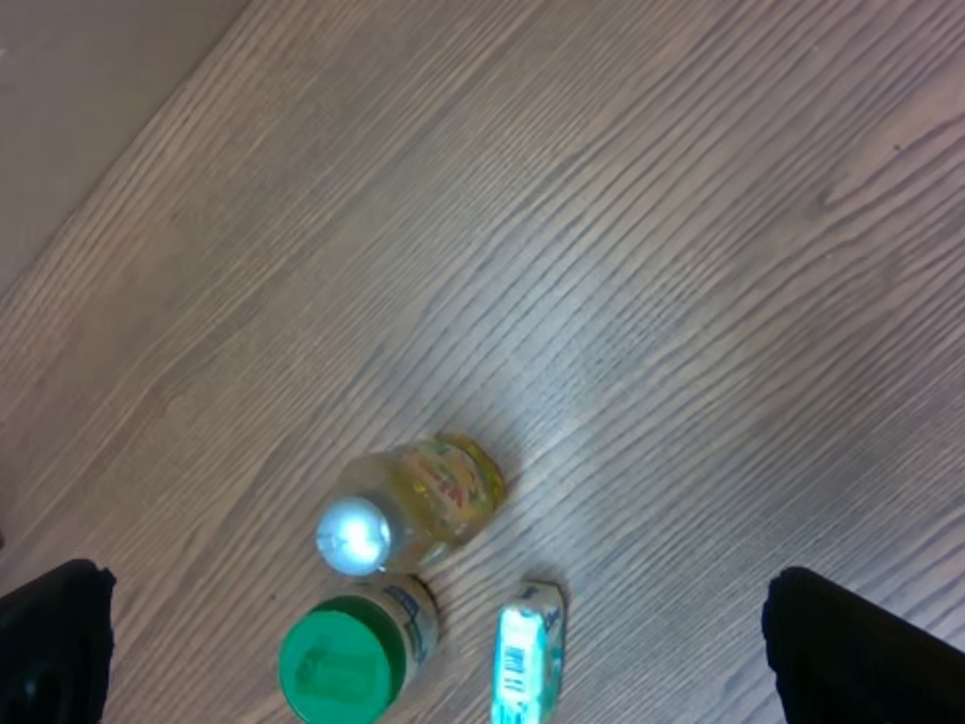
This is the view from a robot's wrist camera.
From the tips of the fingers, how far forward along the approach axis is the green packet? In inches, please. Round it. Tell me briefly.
About 7 inches, forward only.

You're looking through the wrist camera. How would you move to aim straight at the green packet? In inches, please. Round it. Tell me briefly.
Jog 2 inches to the right and 8 inches down.

